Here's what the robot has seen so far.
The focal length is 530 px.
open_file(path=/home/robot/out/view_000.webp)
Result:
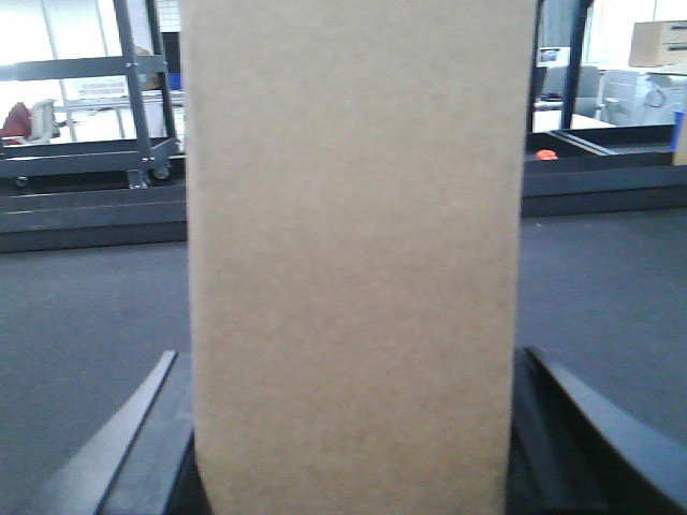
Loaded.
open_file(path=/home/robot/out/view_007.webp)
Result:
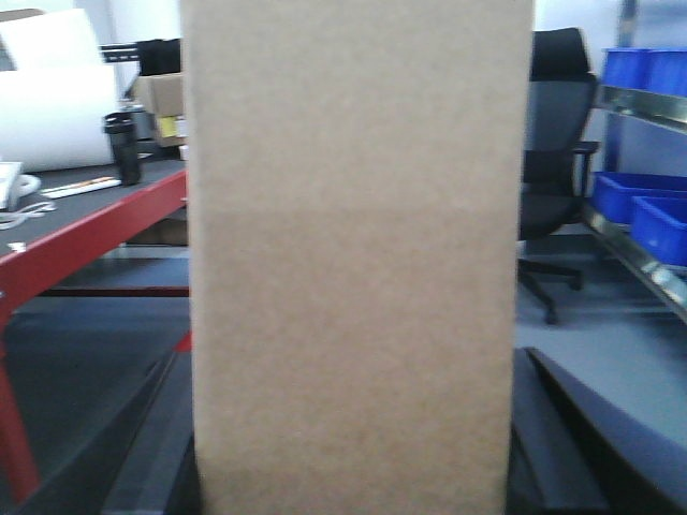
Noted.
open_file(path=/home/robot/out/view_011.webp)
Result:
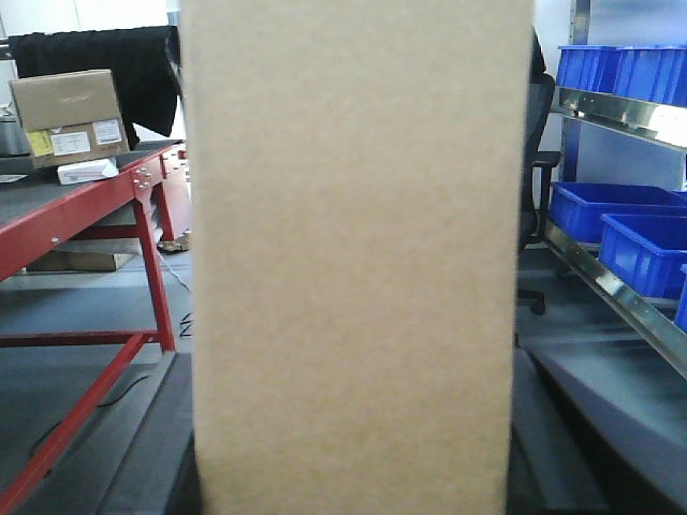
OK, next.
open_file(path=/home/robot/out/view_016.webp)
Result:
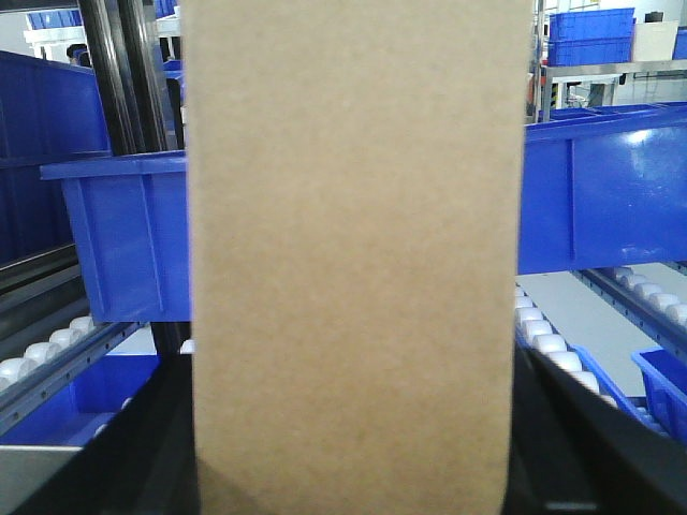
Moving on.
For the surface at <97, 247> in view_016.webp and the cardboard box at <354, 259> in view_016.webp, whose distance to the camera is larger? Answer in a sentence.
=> Seen from the camera, of the surface at <97, 247> in view_016.webp and the cardboard box at <354, 259> in view_016.webp the further one is the surface at <97, 247> in view_016.webp.
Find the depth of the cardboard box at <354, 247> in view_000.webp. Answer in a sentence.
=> The cardboard box at <354, 247> in view_000.webp lies at roughly 3.0 inches from the camera.
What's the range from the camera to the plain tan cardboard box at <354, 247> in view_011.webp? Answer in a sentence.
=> The plain tan cardboard box at <354, 247> in view_011.webp appears at a camera distance of 3.0 inches.
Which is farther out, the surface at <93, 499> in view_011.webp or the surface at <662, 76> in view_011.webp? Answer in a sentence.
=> Of the surface at <93, 499> in view_011.webp and the surface at <662, 76> in view_011.webp, the more distant from the viewpoint is the surface at <662, 76> in view_011.webp.
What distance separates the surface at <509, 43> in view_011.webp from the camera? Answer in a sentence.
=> The camera sees the surface at <509, 43> in view_011.webp at a depth of 2.9 inches.
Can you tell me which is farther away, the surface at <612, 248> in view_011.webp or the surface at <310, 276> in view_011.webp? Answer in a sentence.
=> In terms of distance to the camera, between the surface at <612, 248> in view_011.webp and the surface at <310, 276> in view_011.webp the larger belongs to the surface at <612, 248> in view_011.webp.
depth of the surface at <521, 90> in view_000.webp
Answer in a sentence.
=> The estimated depth of the surface at <521, 90> in view_000.webp from the camera is 3.2 inches.
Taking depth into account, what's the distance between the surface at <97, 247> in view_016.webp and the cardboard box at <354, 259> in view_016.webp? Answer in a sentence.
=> The distance separating the surface at <97, 247> in view_016.webp and the cardboard box at <354, 259> in view_016.webp is roughly 22.2 inches.
